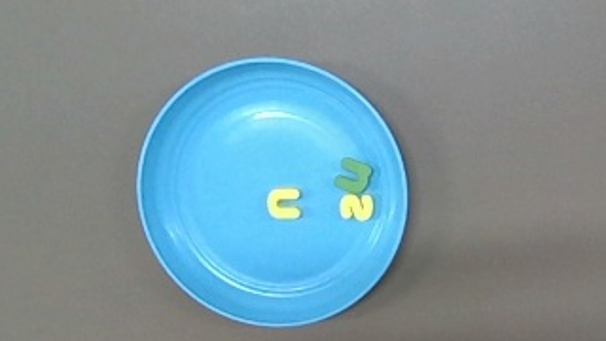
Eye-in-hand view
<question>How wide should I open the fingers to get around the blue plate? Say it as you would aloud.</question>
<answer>Twenty centimetres</answer>
